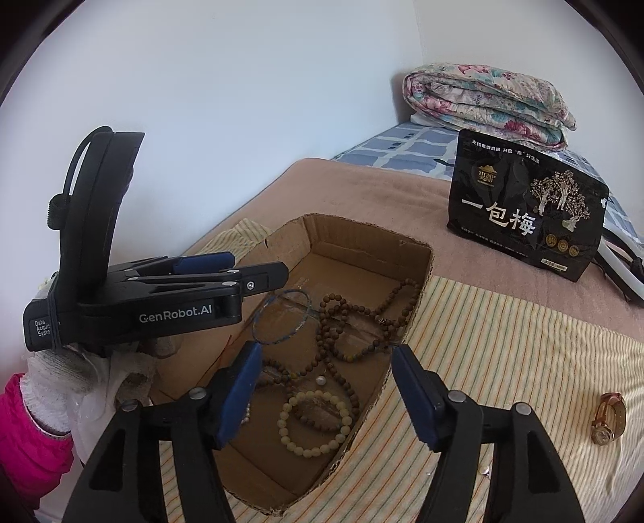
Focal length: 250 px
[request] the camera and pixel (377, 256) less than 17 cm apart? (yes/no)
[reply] no
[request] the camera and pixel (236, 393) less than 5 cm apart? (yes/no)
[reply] no
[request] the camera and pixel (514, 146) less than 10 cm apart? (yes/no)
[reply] no
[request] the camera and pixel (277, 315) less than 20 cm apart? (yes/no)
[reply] no
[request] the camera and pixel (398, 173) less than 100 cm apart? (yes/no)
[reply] yes
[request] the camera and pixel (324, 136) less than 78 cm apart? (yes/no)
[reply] yes
